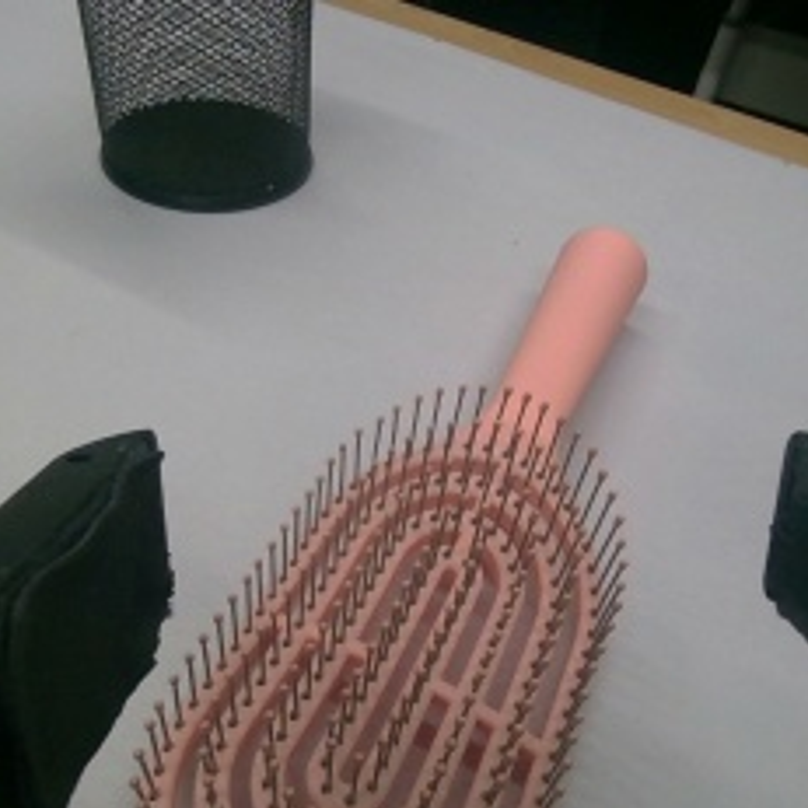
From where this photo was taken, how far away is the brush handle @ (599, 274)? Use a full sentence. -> The brush handle @ (599, 274) is at a depth of 23.2 centimetres.
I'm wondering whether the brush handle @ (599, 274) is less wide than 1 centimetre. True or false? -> false
